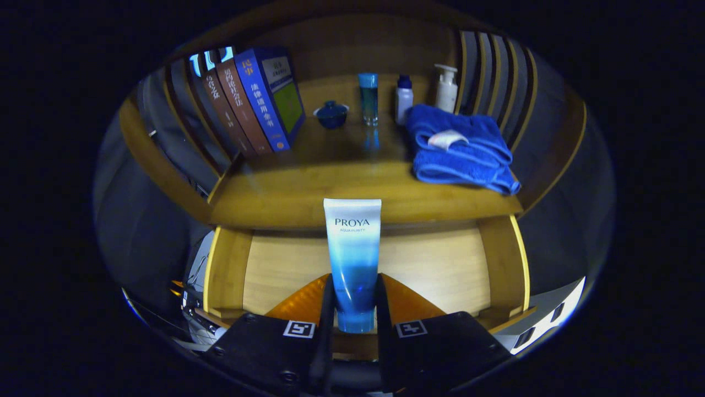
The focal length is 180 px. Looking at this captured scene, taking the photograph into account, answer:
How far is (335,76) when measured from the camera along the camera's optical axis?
335mm

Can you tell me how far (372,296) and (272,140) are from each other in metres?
0.35

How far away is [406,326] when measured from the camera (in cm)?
6.1

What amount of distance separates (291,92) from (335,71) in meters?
0.12

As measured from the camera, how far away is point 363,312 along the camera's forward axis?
0.12 meters

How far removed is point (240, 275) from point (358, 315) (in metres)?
0.27

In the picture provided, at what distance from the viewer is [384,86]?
35.6cm

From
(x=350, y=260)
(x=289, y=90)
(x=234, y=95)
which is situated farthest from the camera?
(x=289, y=90)

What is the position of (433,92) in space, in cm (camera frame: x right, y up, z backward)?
(20.6, 35.1, -36.5)

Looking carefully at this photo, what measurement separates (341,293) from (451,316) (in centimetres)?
8.5

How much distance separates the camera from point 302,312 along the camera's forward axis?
0.08 meters

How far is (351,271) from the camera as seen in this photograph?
125 mm

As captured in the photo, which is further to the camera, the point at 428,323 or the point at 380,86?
the point at 380,86

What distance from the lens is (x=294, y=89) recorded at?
34.0 centimetres

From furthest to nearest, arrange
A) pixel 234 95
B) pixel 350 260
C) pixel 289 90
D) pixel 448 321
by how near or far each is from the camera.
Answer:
pixel 289 90, pixel 234 95, pixel 350 260, pixel 448 321

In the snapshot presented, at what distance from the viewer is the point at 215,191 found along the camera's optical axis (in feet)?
0.92

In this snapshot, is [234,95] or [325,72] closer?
[234,95]

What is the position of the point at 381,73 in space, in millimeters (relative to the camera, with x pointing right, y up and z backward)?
(60, 372, -324)

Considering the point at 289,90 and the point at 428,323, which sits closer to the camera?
the point at 428,323

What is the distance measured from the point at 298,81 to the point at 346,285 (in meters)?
0.51

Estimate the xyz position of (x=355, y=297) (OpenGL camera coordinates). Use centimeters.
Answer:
(-0.1, -8.1, -12.2)

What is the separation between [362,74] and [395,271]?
43.0 centimetres

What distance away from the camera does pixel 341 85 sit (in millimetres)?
359
